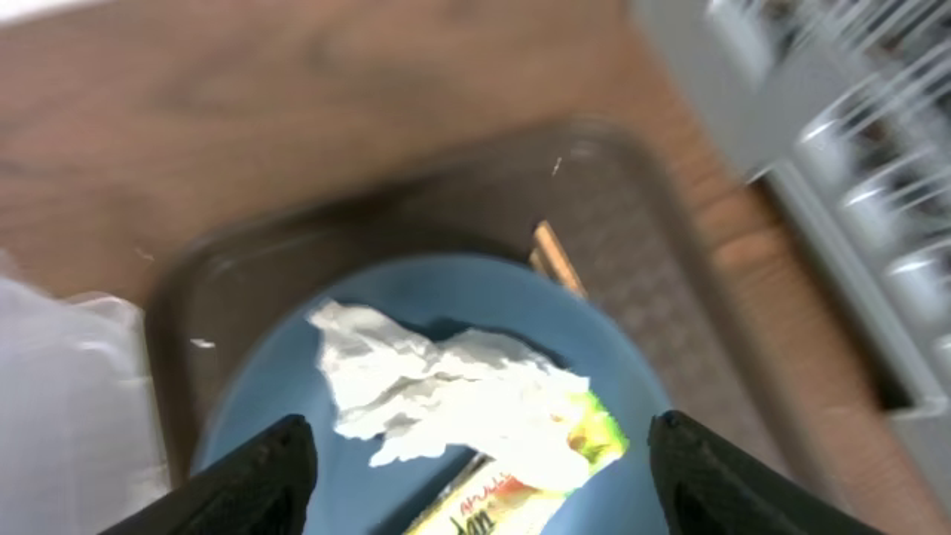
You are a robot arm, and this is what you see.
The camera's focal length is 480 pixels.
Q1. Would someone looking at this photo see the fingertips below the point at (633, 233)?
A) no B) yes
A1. B)

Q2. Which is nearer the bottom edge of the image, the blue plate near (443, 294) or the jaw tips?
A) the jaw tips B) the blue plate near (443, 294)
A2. A)

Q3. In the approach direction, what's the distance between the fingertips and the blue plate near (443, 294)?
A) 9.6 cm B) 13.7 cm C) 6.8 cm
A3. B)

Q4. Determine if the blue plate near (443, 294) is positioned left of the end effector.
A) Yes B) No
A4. A)

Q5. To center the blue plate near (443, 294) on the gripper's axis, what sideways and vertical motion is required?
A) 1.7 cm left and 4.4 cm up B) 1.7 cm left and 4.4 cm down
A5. B)

